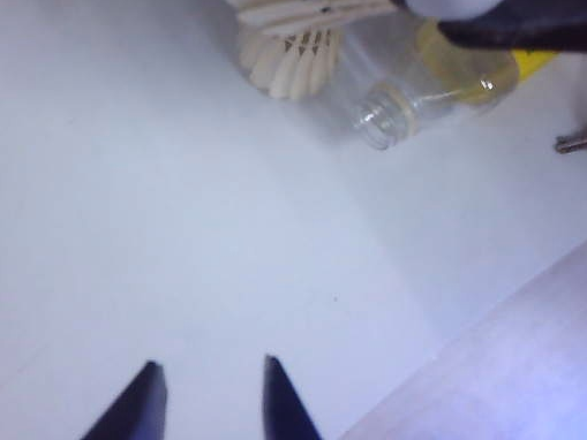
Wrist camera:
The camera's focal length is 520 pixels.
0.07 meters forward along the gripper axis — would that still leave it short of the bottle? Yes or no? -> Yes
what's the side-to-side gap from the fingers to the bottle
[metres] Answer in a sentence. -> It comes to 0.091 meters right.
